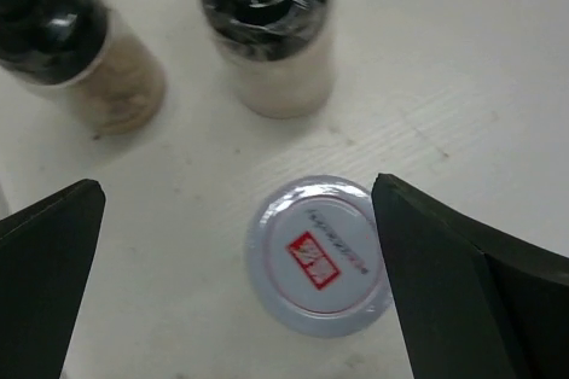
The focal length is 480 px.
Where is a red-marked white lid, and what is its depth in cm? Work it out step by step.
Pixel: (321, 254)
Edge pixels: (297, 180), (331, 336)
Apparent size = sqrt((331 - 297)^2 + (336 - 180)^2) = 160 px
True size ≈ 6.0 cm
Distance from the camera = focal length * true size / apparent size = 480 * 6.0 / 160 = 18.0 cm
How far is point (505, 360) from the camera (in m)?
0.071
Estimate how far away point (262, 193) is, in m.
0.288
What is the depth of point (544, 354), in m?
0.062
